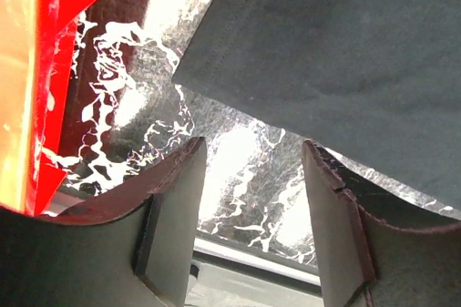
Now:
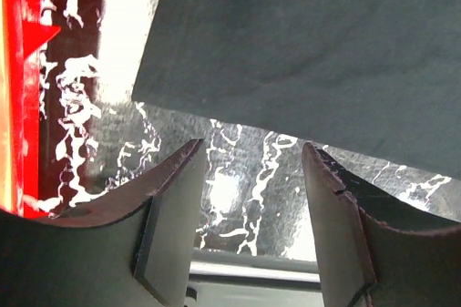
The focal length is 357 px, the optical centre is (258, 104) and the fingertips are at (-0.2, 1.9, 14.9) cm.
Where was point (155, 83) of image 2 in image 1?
[202, 68]
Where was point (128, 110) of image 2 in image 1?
[166, 89]
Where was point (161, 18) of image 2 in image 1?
out of view
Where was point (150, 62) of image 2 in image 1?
[200, 45]
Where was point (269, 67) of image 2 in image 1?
[335, 77]
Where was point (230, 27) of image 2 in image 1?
[303, 24]
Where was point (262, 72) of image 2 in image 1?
[326, 80]
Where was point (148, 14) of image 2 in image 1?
out of view
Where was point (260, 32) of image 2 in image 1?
[336, 36]
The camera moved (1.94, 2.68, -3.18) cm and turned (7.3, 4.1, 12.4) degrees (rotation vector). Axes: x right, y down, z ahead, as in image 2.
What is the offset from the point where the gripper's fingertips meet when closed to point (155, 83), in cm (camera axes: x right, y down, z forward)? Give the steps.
In image 1: (202, 68)
Lens distortion: small
Without the rotation = (202, 68) rotated by (-7.3, -4.1, -12.4) degrees = (174, 129)
Parallax in y = 129 - 83 = 46 px
Pixels from centre = 129 - 104 = 25 px
Depth = (focal length * move down - pixels from centre * move ahead) / parallax = (357 * 2.68 - 25 * (-3.18)) / 46 = (956.76 - (-79.5)) / 46 = 1036.26 / 46 = 22.5 cm
Right of the camera = (x - centre x) * depth / focal length = (155 - 258) * 22.5 / 357 = -6.5 cm
Down from the camera = (y - centre y) * depth / focal length = (83 - 104) * 22.5 / 357 = -1.3 cm
Offset = (right, down, depth) - fingertips = (-6.5, -1.3, 22.5) - (-0.2, 1.9, 14.9) = (-6.3, -3.2, 7.6) cm
Would the fingertips close on that exact spot? no
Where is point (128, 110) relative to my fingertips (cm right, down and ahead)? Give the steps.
In image 1: (166, 89)
Lens distortion: small
Without the rotation = (166, 89) rotated by (-7.3, -4.1, -12.4) degrees = (142, 158)
Parallax in y = 158 - 110 = 48 px
Pixels from centre = 158 - 104 = 54 px
Depth = (focal length * move down - pixels from centre * move ahead) / parallax = (357 * 2.68 - 54 * (-3.18)) / 48 = (956.76 - (-171.72)) / 48 = 1128.48 / 48 = 23.5 cm
Right of the camera = (x - centre x) * depth / focal length = (128 - 258) * 23.5 / 357 = -8.6 cm
Down from the camera = (y - centre y) * depth / focal length = (110 - 104) * 23.5 / 357 = 0.4 cm
Offset = (right, down, depth) - fingertips = (-8.6, 0.4, 23.5) - (-0.2, 1.9, 14.9) = (-8.4, -1.5, 8.6) cm
Would the fingertips close on that exact spot? no
